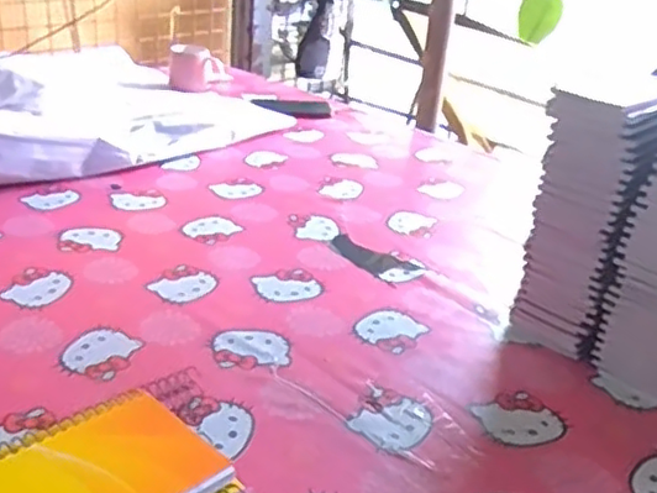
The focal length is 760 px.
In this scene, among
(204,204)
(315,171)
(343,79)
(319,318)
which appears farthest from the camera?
(343,79)

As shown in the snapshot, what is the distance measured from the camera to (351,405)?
73.2 centimetres

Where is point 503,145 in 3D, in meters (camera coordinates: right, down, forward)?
(0.489, -0.285, 2.136)

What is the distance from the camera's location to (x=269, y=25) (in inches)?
79.71

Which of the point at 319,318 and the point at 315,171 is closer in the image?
the point at 319,318

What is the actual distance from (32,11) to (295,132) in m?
0.64

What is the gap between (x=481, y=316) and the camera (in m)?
0.90

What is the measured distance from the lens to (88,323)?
0.81 m

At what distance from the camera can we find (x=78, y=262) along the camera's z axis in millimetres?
938

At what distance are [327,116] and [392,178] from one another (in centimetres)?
32.3

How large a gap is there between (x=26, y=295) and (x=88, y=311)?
85 mm

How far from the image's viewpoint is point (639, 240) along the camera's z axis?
0.74 metres

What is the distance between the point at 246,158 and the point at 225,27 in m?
0.81

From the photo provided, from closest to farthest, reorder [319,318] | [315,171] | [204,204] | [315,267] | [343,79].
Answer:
[319,318]
[315,267]
[204,204]
[315,171]
[343,79]

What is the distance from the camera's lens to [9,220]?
1.02 meters

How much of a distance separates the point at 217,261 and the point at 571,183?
0.45 m

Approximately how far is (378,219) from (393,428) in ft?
1.53

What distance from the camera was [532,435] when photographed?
0.71 meters

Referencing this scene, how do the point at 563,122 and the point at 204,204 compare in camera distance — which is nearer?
the point at 563,122

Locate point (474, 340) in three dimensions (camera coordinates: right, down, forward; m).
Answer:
(0.163, 0.105, 0.854)

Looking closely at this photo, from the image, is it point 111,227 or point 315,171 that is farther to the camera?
point 315,171

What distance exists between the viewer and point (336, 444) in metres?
0.69

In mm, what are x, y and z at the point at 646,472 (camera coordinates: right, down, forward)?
(282, 200, 682)
